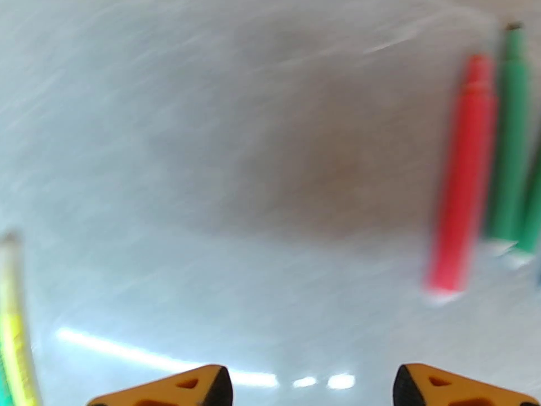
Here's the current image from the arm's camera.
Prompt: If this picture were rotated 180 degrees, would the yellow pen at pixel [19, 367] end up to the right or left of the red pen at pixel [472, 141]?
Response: right

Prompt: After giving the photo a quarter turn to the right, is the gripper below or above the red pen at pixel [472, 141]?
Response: above

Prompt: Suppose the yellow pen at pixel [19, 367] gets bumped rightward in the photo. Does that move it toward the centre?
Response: yes

